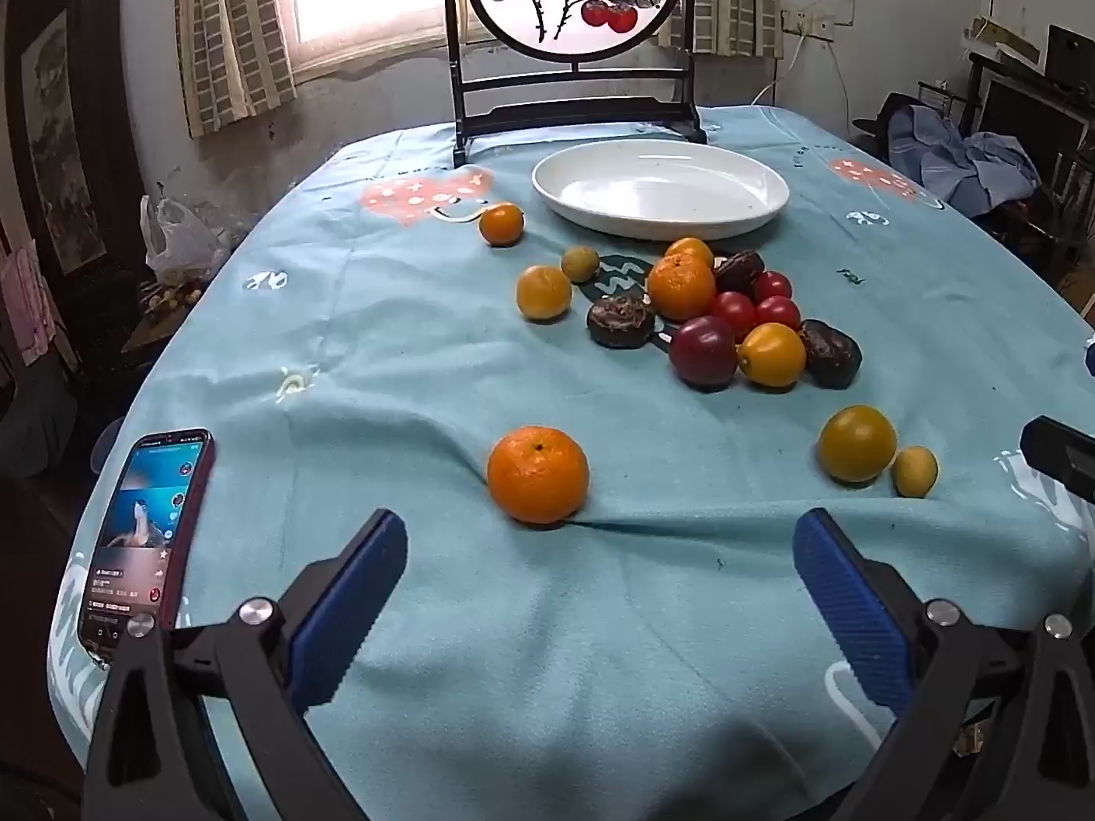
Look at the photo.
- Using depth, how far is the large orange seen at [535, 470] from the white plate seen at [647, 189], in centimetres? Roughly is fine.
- 38 centimetres
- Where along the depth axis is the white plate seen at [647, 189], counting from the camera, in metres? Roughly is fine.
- 0.48 metres
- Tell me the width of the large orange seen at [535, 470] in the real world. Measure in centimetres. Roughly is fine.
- 4 centimetres
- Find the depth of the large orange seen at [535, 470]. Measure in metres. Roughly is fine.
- 0.19 metres
